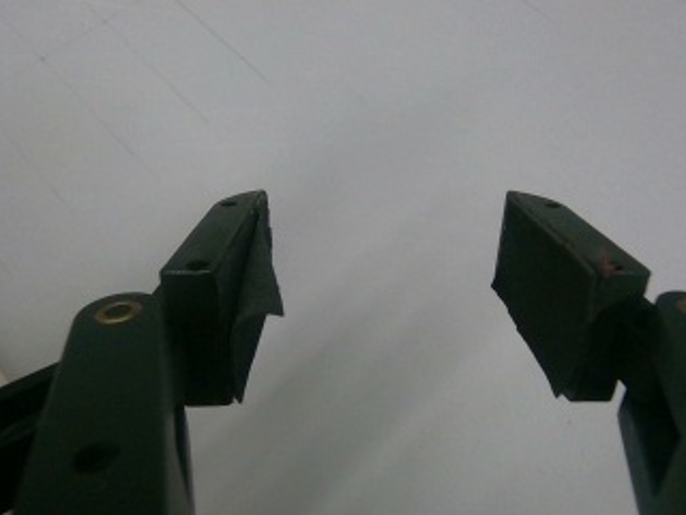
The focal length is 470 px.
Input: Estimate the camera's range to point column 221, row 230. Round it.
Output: Roughly 9cm
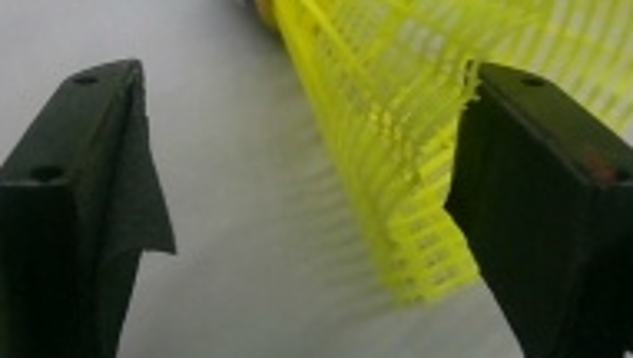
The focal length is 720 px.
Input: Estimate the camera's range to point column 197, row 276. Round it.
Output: Roughly 12cm
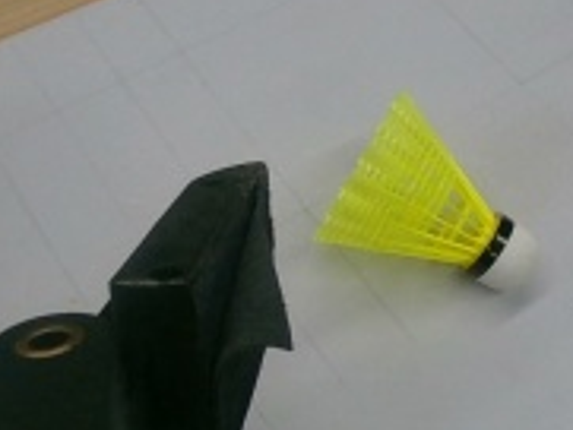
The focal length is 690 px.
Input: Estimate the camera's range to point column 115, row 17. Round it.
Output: Roughly 35cm
